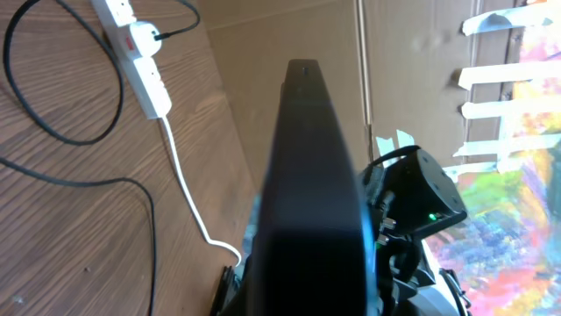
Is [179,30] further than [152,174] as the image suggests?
Yes

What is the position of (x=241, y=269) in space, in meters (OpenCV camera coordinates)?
(-0.107, 0.299, 0.766)

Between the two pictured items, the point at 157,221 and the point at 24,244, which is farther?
the point at 157,221

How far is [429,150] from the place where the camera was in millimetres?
964

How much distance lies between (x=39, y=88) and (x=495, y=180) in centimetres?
124.9

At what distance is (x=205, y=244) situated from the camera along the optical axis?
63.7 centimetres

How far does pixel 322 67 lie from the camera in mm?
863

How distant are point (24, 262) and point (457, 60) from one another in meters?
1.015

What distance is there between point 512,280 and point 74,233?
1.600m

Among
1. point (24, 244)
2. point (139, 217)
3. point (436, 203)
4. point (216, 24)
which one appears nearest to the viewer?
point (436, 203)

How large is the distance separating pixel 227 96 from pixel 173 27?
31.2 centimetres

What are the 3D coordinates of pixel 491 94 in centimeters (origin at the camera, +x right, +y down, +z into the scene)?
(64.1, -19.6, 86.0)

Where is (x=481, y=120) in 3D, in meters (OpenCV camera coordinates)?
(0.639, -0.121, 0.901)

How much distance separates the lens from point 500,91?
2.801 feet

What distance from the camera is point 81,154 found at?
0.354 meters

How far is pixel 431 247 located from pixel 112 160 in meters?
1.214

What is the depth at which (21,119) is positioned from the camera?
291mm

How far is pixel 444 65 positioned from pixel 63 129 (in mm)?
922

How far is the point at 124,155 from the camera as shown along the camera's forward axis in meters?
0.430

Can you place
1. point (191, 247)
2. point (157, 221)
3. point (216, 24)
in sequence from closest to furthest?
point (157, 221) → point (191, 247) → point (216, 24)

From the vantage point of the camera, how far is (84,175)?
35.5 centimetres

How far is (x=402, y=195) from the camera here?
22.2 cm

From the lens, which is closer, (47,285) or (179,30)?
(47,285)
